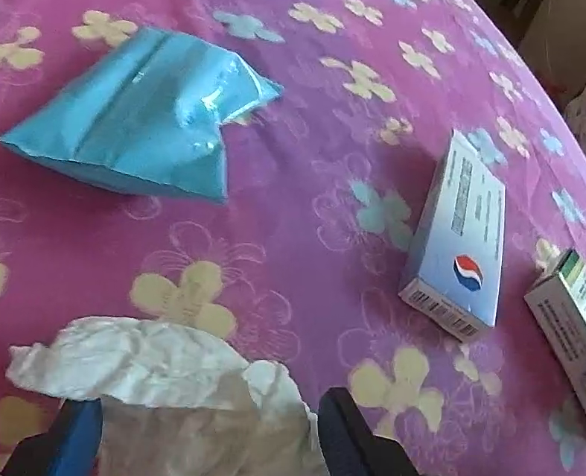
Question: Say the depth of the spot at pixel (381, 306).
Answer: 190 millimeters

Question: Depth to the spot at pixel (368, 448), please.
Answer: 90 millimeters

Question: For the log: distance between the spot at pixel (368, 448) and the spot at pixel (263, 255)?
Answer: 100 millimeters

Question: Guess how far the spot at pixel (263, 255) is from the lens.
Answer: 178 millimeters

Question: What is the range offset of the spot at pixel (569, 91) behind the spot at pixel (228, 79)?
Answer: 1165 millimeters

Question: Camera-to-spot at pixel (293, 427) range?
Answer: 118 millimeters

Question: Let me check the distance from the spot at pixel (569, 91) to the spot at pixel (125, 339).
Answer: 1721 millimeters

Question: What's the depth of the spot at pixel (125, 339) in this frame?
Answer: 122 millimeters

